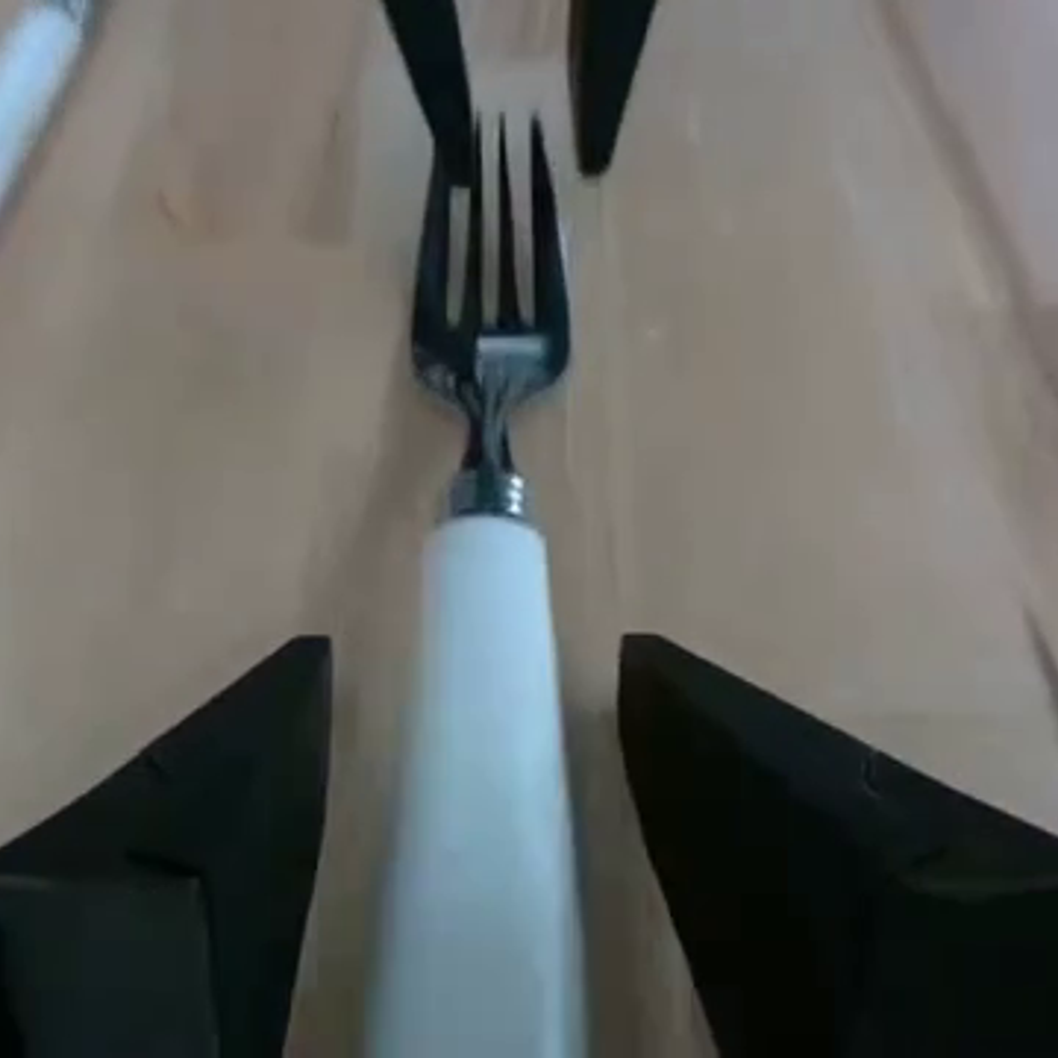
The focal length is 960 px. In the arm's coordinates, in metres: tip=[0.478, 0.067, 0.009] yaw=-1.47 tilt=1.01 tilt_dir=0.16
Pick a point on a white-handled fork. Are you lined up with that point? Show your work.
White-handled fork: pixel (480, 677)
Going straight down, the gripper lands at: (497, 681)
Gap right in the image ≈ -0.002 m
Gap up in the image ≈ -0.006 m
Image right, in the arm's axes = (cos(yaw), sin(yaw)) = (cos(-1.47), sin(-1.47)) = (0.101, -0.995)
Image up, in the arm's axes = (-sin(yaw), cos(yaw)) = (0.995, 0.101)
Move = gap right · image right + gap up · image up = -0.002 · (0.101, -0.995) + (-0.006) · (0.995, 0.101) = (-0.006, 0.001) m
New position = tip + move = (0.478, 0.067) + (-0.006, 0.001) = (0.472, 0.068) m
Distance to move = √((-0.006)² + 0.001²) = 0.006 m
Lined up (within 0.02 m)? 0.006 < 0.02, so yes
